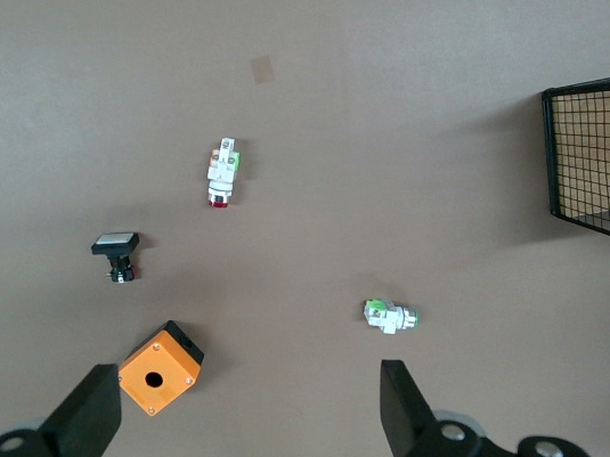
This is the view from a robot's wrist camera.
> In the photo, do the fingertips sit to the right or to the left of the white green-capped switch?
left
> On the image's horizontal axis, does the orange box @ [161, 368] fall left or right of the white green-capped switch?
left
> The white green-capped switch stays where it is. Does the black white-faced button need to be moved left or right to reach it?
right
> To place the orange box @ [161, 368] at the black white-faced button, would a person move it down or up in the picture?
up
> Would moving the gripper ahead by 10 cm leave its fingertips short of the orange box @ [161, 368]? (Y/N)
Y.
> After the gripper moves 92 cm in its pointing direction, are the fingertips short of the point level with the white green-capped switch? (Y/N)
N.
